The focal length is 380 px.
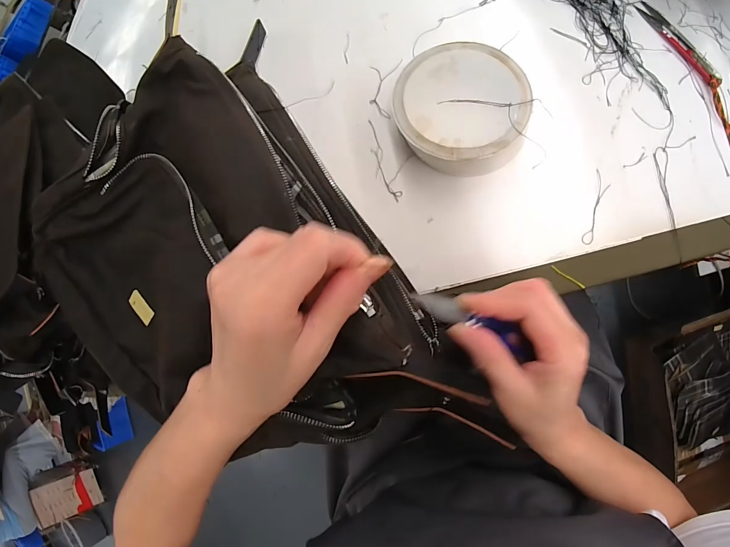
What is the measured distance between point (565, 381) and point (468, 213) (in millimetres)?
131

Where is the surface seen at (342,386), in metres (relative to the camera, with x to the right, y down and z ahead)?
(-0.017, 0.080, 0.260)

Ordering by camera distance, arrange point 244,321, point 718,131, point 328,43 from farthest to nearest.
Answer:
1. point 328,43
2. point 718,131
3. point 244,321

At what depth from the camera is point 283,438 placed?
0.267m

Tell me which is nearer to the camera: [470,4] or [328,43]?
[470,4]

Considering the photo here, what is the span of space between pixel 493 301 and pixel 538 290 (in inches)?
1.17

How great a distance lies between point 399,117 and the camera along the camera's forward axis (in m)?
0.232

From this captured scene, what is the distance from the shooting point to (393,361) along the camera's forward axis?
0.680 ft

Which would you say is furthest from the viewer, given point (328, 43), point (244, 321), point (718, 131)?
point (328, 43)

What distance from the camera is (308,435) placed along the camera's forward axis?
26.5 cm

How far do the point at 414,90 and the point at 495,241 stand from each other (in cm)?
11.8

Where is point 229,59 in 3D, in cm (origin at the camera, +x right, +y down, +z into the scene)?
(-14.3, -21.7, 32.3)

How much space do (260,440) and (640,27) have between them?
1.492ft

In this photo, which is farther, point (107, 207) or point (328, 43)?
point (328, 43)

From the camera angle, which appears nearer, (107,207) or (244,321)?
(244,321)

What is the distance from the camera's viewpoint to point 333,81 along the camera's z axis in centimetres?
28.9

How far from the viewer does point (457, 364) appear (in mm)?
243

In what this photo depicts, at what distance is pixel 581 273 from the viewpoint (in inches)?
9.10

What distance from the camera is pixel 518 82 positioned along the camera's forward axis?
0.208 metres

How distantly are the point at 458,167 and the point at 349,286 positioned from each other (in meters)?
0.132

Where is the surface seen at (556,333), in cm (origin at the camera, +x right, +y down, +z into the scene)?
(10.6, 3.3, 18.9)

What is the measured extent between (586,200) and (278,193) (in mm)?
209

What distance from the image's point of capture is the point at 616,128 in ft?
0.717
